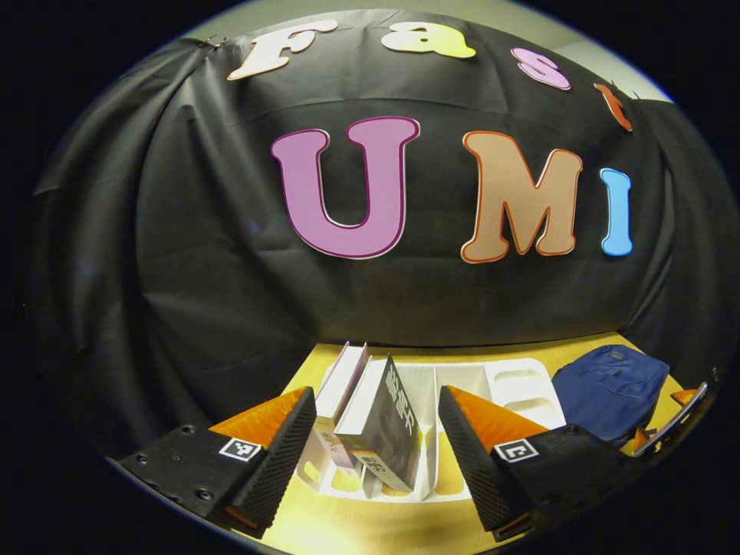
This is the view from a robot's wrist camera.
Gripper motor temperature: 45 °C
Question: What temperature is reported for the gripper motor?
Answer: 45 °C

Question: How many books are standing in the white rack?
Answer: Two

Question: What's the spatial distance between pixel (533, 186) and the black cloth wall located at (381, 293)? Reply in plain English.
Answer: roughly 45.3 cm

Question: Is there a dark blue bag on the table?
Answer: Yes, there is.

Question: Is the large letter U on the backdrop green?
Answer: No, it is purple.

